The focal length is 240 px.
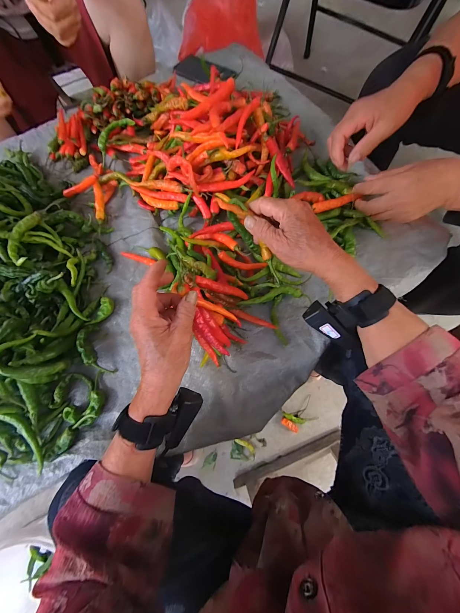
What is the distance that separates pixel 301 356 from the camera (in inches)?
13.92

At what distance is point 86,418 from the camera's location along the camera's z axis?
330 millimetres

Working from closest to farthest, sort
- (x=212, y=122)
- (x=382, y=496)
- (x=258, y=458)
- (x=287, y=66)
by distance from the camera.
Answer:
(x=382, y=496), (x=212, y=122), (x=258, y=458), (x=287, y=66)

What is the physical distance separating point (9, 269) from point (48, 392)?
0.658ft

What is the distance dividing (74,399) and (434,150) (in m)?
0.951

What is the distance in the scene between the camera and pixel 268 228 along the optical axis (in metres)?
0.280

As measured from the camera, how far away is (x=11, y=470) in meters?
0.333

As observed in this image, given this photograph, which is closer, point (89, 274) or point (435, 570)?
point (435, 570)

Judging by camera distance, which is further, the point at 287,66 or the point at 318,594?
the point at 287,66

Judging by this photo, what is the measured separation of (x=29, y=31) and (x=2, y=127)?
0.267 meters

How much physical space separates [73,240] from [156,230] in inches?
6.44

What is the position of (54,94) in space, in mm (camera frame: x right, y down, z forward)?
(-599, -724, 809)

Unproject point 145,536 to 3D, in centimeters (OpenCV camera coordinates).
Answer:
(-8.7, 23.9, 24.6)

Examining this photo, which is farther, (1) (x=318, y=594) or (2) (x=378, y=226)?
(2) (x=378, y=226)

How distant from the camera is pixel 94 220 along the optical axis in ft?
1.491

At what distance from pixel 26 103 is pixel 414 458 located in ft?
4.090

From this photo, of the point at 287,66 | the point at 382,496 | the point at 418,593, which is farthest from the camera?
the point at 287,66

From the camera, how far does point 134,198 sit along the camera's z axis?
0.484 metres

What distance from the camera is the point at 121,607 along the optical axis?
0.690 feet

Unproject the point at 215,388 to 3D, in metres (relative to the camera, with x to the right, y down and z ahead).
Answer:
(-0.021, 0.120, 0.345)

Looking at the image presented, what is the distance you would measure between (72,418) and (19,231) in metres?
0.303

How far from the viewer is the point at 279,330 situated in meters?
0.366

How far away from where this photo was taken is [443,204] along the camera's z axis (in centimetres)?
34.5
